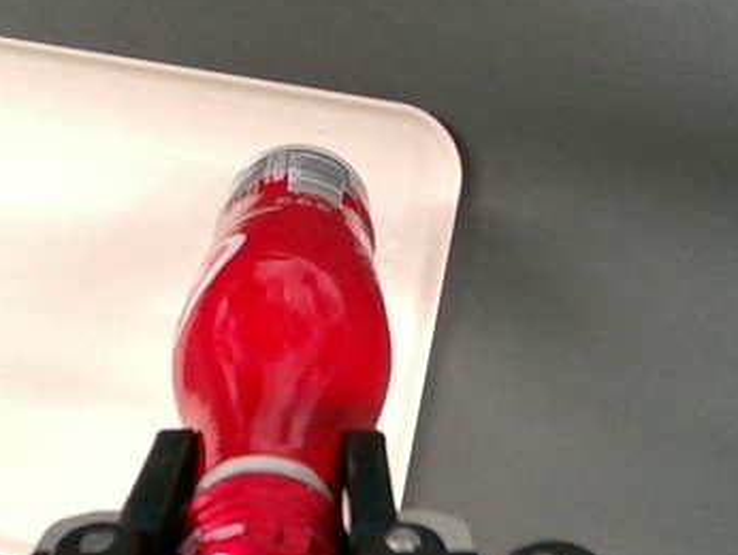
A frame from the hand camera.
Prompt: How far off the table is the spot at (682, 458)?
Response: 0.0 centimetres

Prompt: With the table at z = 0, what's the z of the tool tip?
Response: 26.4 centimetres

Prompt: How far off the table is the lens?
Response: 41.5 centimetres

